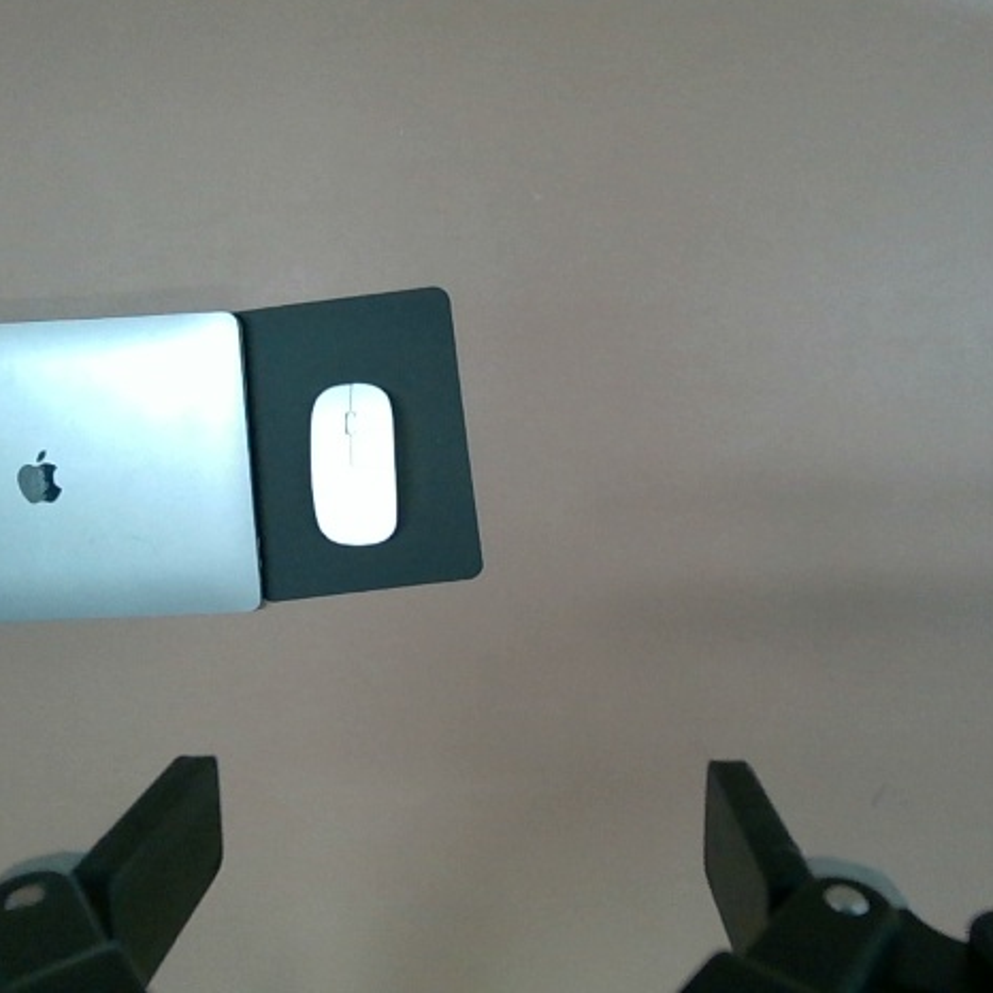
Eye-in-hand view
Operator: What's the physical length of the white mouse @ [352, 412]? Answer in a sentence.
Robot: In the real world, the longest dimension of the white mouse @ [352, 412] is about 11.2 centimetres.
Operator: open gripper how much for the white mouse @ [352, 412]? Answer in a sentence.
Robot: The white mouse @ [352, 412] has a width of 5.8 centimetres.
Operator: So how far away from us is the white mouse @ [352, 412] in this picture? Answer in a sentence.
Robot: The depth at the white mouse @ [352, 412] is 57.2 centimetres.
